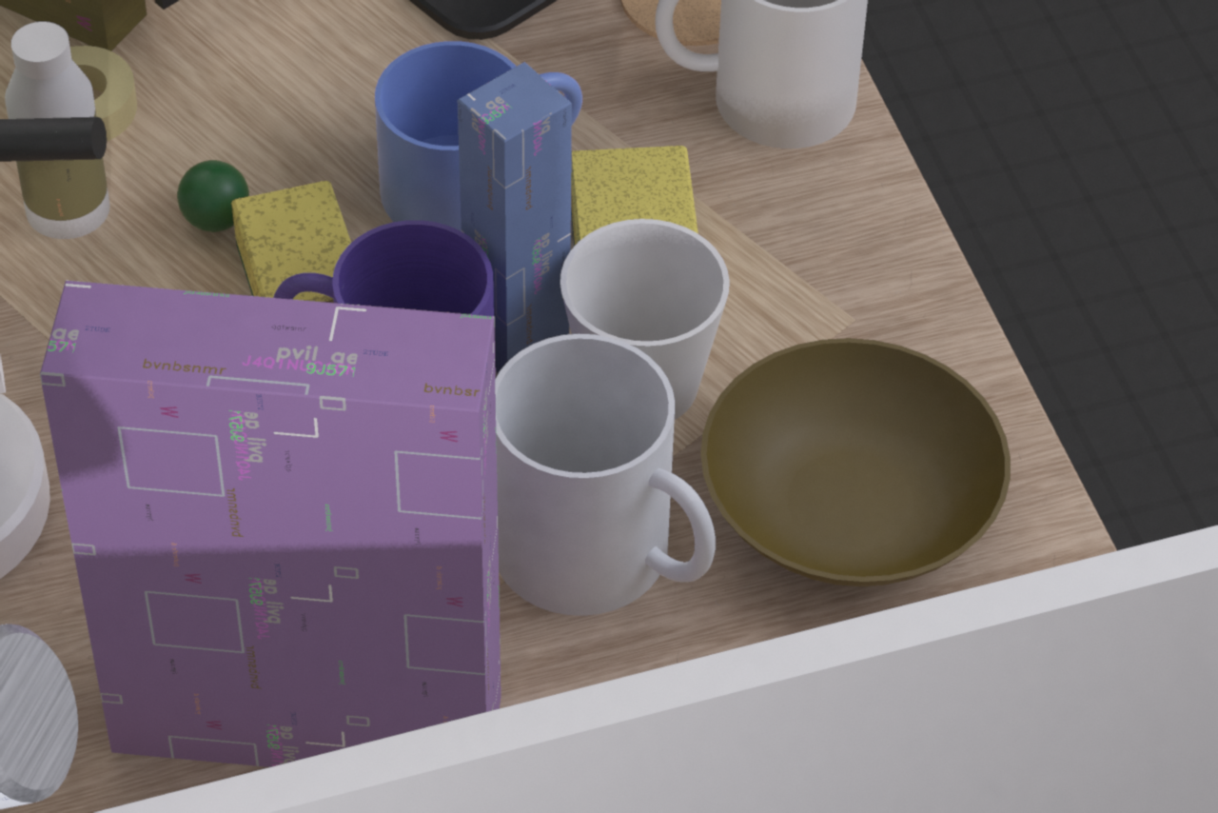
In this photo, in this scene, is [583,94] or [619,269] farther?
[583,94]

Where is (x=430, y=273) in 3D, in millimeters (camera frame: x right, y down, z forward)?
(-94, -70, 1680)

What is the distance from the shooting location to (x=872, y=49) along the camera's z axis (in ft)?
10.093

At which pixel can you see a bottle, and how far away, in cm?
[55, 94], 169.9 cm

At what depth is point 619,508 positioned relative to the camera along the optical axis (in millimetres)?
1558

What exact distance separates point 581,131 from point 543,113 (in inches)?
9.93

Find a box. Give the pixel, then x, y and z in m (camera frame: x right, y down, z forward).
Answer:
[277,517], at (-0.145, 0.048, 1.401)

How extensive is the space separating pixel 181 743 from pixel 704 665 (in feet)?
1.184

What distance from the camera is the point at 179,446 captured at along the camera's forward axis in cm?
136.9

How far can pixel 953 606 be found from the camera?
1313mm

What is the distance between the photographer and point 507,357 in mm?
1698

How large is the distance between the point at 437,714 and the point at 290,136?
1.473 ft

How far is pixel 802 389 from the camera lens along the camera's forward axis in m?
1.688

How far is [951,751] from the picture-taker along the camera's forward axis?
4.512 feet

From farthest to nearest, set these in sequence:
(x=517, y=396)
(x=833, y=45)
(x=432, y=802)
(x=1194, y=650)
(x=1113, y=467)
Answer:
(x=1113, y=467) → (x=833, y=45) → (x=517, y=396) → (x=1194, y=650) → (x=432, y=802)

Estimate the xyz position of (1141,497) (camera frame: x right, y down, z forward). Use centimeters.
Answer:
(45.5, 7.8, 273.8)

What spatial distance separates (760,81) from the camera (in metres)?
1.793

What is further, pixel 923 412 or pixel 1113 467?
pixel 1113 467

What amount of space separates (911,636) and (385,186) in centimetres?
57.3
